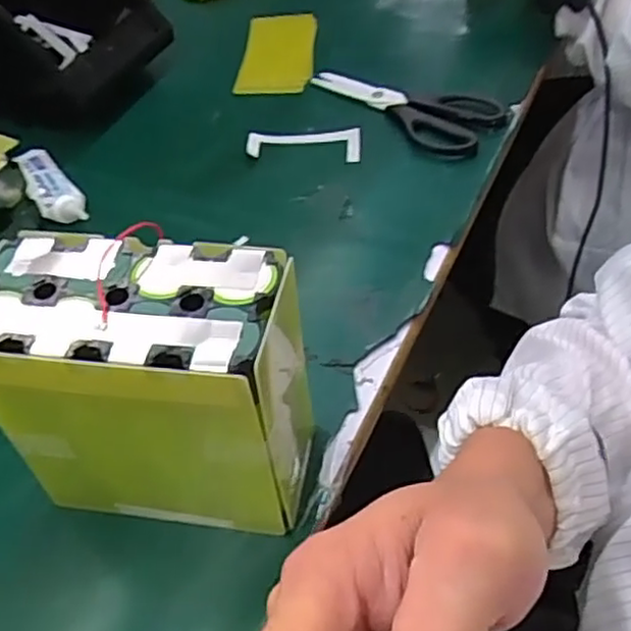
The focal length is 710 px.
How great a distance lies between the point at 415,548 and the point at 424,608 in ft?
0.06

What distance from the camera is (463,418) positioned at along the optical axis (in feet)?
0.95

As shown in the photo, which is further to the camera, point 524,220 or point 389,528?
point 524,220

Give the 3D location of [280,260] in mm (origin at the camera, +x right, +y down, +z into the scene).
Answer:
(-16, -25, 317)

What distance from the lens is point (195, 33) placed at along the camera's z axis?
0.86m

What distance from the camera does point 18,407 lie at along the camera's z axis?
1.065 feet

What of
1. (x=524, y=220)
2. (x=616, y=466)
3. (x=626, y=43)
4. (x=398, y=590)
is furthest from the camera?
(x=524, y=220)

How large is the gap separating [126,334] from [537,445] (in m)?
0.17

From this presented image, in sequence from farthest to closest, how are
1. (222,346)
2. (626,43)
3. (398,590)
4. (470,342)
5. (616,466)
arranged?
(470,342) → (626,43) → (616,466) → (222,346) → (398,590)

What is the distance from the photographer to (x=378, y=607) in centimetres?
18.8

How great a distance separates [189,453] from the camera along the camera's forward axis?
1.085ft

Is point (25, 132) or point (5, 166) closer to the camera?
point (5, 166)

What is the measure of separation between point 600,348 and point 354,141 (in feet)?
1.04

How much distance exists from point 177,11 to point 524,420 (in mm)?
712

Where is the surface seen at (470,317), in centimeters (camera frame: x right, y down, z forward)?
(23.3, 0.3, 105.9)

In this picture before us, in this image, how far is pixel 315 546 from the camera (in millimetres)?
194

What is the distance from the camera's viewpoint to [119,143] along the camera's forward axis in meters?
0.65

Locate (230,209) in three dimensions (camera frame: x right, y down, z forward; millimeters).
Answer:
(-68, -86, 570)

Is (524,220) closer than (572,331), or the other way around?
(572,331)

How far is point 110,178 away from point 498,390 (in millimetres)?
429

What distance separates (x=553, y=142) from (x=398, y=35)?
0.24 metres

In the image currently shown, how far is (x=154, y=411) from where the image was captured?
308mm

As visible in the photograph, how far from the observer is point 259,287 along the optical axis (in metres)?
0.31
